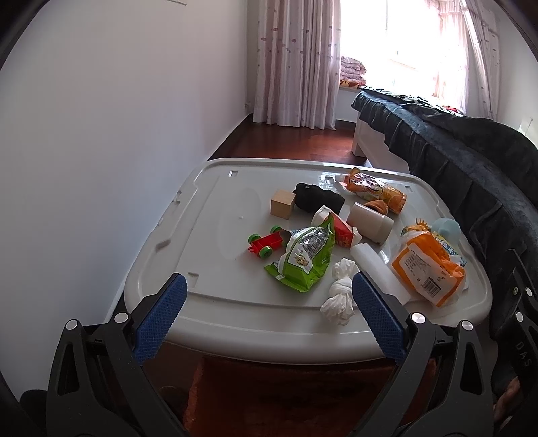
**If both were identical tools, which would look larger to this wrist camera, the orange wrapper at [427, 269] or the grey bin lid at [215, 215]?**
The orange wrapper

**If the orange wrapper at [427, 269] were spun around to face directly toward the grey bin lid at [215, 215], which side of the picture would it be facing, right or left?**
Left

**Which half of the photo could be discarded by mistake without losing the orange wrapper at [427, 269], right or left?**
Left

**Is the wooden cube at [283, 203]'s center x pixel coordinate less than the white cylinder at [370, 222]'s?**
Yes

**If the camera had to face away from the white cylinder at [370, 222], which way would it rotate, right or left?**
Left

